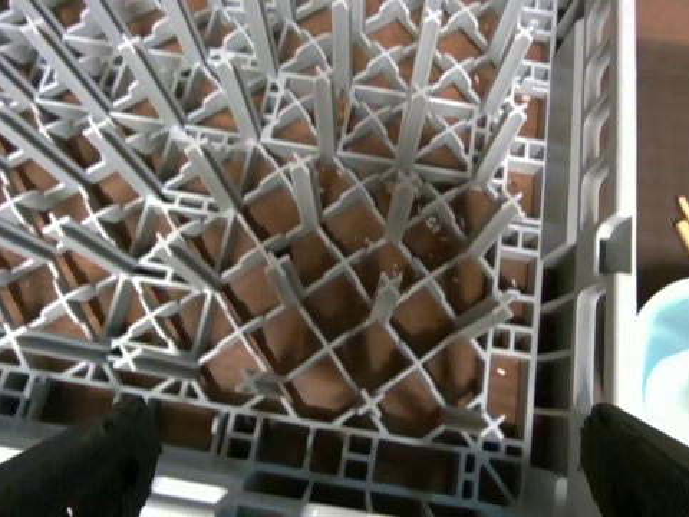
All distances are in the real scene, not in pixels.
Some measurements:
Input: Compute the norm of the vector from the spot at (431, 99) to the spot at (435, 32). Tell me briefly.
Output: Close to 6.6 centimetres.
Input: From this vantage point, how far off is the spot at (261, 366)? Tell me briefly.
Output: Looks like 28.5 centimetres.
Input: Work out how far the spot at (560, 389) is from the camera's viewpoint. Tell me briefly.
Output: Somewhere near 24.9 centimetres.
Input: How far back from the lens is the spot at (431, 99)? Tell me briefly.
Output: Roughly 32.6 centimetres.
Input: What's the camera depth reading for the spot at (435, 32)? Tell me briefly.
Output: Estimated at 26.3 centimetres.
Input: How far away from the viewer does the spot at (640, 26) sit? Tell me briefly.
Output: Estimated at 37.0 centimetres.
